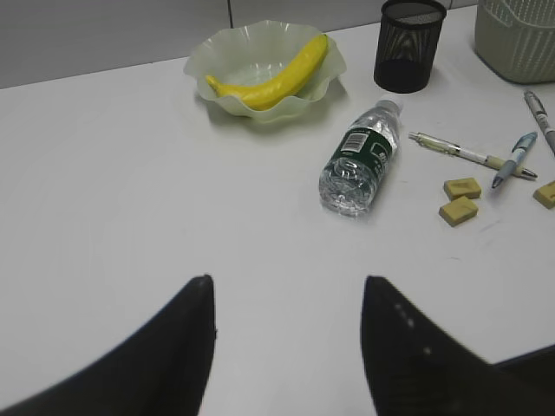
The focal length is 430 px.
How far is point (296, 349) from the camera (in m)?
0.35
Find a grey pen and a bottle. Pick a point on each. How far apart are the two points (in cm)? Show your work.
Grey pen: at (526, 140), depth ≈ 49.6 cm
Bottle: at (351, 177), depth ≈ 41.9 cm
Offset in the image plane ≈ 21.9 cm
Depth offset = 49.6 − 41.9 = 7.7 cm
Distance = √(offset in the image plane² + depth offset²) = √(21.9² + 7.7²) = 23.2 cm
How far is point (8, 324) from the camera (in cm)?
38.3
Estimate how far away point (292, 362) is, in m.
0.35
